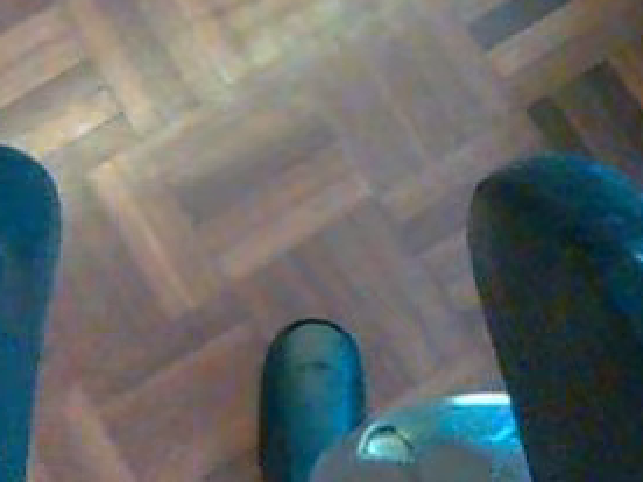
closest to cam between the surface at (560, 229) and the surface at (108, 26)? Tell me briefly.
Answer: The surface at (560, 229).
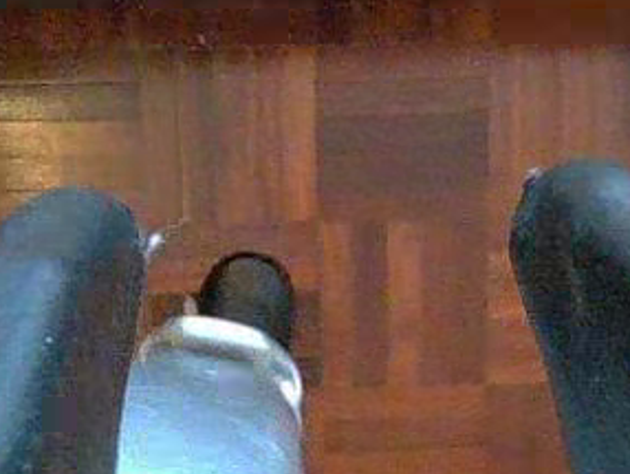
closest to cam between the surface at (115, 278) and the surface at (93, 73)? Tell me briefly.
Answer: The surface at (115, 278).
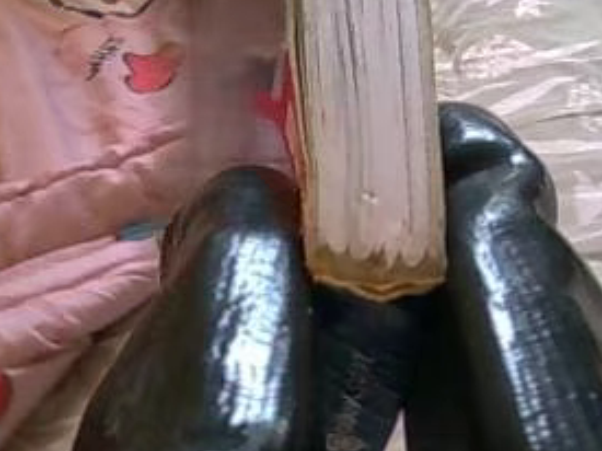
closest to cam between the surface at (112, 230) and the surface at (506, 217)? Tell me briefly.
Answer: The surface at (506, 217).
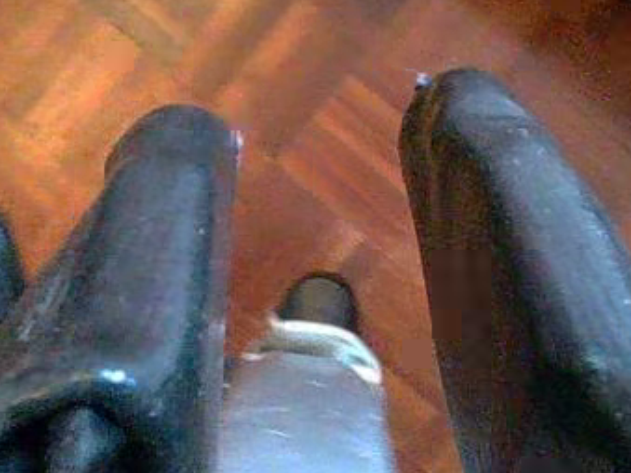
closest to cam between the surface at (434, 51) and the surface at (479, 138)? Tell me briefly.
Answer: The surface at (479, 138).
